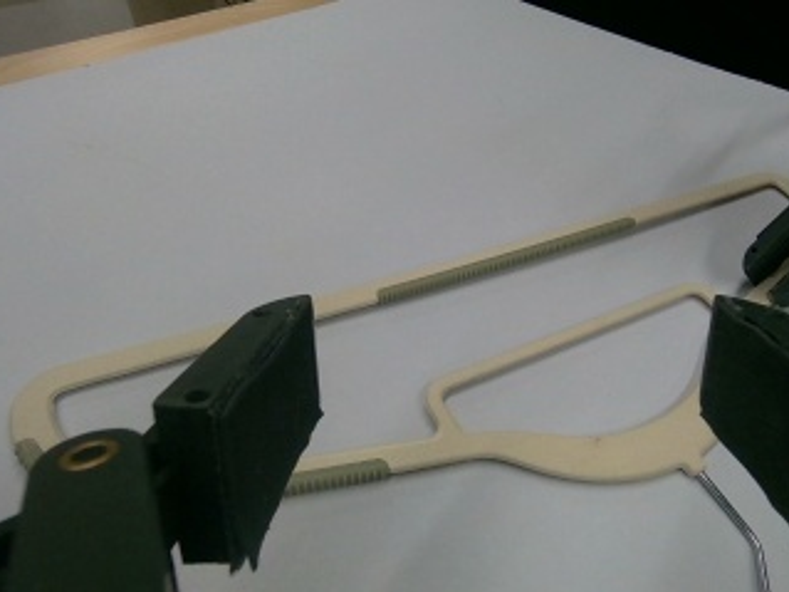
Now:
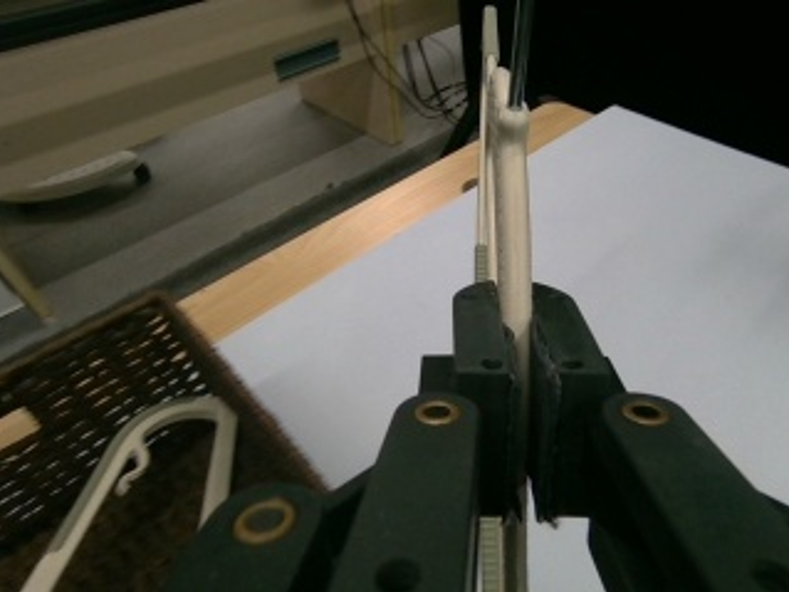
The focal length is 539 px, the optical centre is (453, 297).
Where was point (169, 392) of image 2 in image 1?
out of view
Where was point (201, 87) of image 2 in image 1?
out of view
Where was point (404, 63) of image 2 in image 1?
out of view
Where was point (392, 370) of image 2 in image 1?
out of view
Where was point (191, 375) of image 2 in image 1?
out of view
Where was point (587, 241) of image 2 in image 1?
[371, 89]
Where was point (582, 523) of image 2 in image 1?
hidden
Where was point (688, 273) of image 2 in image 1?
[501, 128]
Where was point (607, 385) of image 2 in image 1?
on the gripper
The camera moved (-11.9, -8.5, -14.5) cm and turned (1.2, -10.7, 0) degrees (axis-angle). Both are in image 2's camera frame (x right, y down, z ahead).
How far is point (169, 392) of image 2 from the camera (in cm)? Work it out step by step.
In image 1: out of view, so can't triangulate
Depth by eye: about 36.3 cm
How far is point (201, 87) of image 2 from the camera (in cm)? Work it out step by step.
In image 1: out of view, so can't triangulate
Depth by eye: about 136.1 cm
